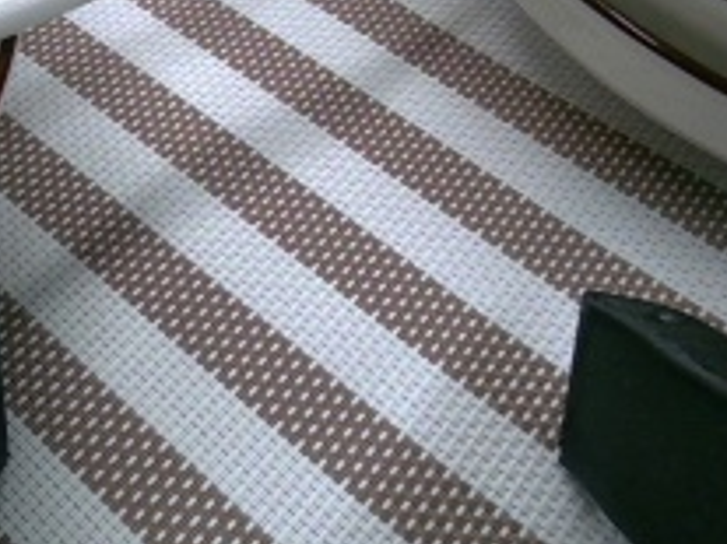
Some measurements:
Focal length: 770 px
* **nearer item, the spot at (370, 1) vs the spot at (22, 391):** the spot at (22, 391)
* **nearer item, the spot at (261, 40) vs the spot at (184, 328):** the spot at (184, 328)
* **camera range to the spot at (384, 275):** 117 millimeters
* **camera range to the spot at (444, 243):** 122 millimeters
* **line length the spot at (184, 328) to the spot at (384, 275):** 31 millimeters
